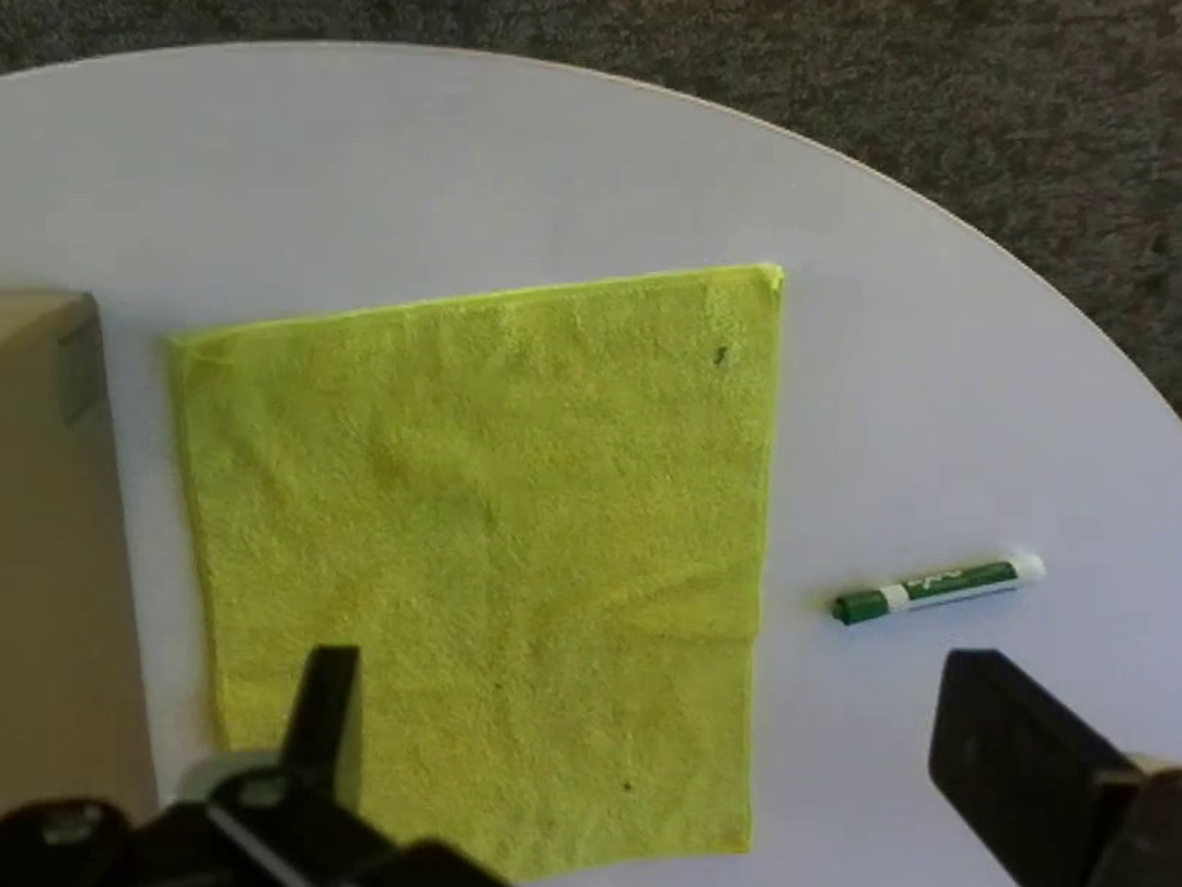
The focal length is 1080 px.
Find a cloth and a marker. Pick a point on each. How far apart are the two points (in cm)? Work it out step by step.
Cloth: at (491, 529), depth ≈ 58.8 cm
Marker: at (938, 586), depth ≈ 61.8 cm
Offset in the image plane ≈ 26.0 cm
Depth offset = 61.8 - 58.8 = 3.0 cm
Straight-line distance = sqrt(offset in the image plane^2 + depth offset^2) = sqrt(26.0^2 + 3.0^2) = 26.2 cm
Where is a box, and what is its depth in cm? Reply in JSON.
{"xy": [28, 586], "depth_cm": 40.3}
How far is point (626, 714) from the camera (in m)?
0.64
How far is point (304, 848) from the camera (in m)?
0.10
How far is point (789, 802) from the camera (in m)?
0.67
